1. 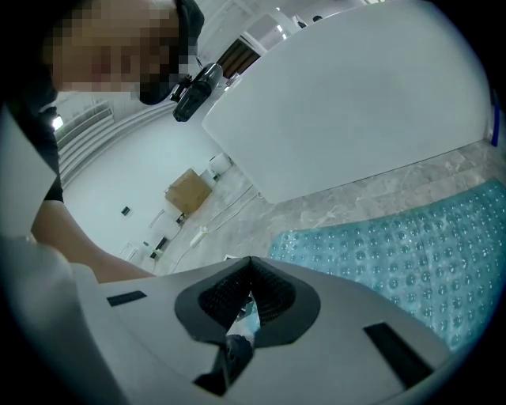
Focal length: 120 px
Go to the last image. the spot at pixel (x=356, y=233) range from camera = 29.5 cm.
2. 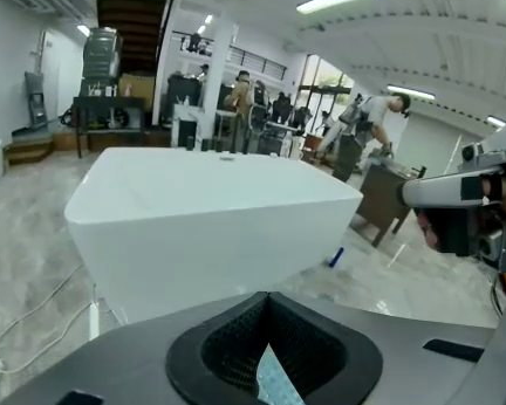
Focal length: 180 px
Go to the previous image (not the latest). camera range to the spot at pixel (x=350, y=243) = 29.2 cm.
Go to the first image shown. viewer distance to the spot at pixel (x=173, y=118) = 279.5 cm.
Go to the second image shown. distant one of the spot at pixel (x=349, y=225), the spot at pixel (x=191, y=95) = The spot at pixel (x=191, y=95).
